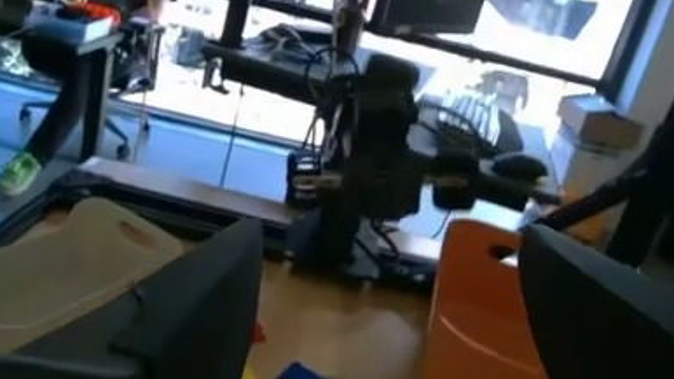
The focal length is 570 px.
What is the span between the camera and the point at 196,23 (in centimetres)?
325.0

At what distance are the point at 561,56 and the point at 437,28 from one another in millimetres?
2651

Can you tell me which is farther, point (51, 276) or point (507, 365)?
point (51, 276)

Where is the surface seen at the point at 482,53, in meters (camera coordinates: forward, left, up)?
(3.474, -0.910, 0.854)

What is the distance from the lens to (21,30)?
6.030ft

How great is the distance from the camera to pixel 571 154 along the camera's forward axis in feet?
11.07

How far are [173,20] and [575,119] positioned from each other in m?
2.48

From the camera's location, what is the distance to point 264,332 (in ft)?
2.05

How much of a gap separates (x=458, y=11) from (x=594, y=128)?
7.923 ft

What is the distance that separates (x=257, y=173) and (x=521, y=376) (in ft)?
8.87

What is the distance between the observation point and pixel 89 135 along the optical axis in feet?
7.73

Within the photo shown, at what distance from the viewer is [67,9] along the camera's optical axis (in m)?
1.98

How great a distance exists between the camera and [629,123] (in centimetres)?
328.0

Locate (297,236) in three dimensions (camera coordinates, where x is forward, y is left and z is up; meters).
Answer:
(0.769, 0.053, -0.062)

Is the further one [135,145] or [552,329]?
[135,145]

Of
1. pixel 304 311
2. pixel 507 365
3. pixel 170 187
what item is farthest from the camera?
pixel 170 187

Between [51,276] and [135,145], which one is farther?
[135,145]

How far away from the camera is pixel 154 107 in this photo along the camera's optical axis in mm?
3459

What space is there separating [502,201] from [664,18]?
2.68m

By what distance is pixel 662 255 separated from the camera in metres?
3.43

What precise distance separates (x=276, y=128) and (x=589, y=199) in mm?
2800

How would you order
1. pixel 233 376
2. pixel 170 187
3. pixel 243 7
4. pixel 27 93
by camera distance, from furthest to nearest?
pixel 27 93
pixel 243 7
pixel 170 187
pixel 233 376

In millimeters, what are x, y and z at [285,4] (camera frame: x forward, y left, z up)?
(3085, 289, 1037)
